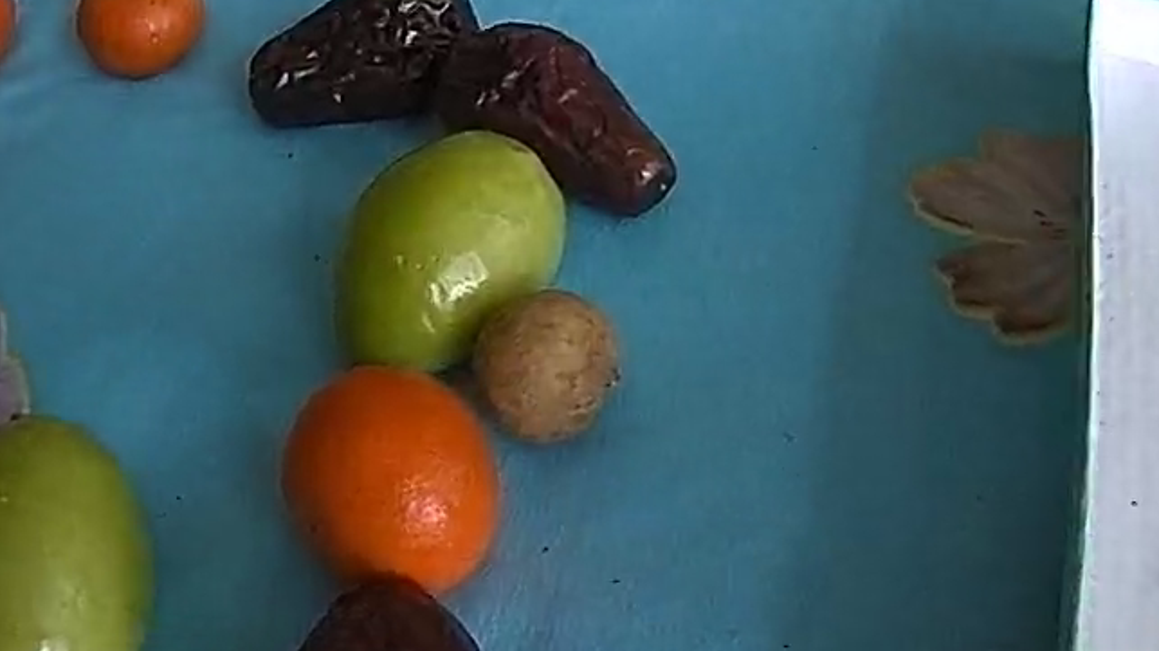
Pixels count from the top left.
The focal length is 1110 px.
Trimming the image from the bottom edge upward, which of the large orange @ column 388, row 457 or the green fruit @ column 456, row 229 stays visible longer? The green fruit.
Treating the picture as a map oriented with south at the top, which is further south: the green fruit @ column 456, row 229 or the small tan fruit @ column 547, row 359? The green fruit.
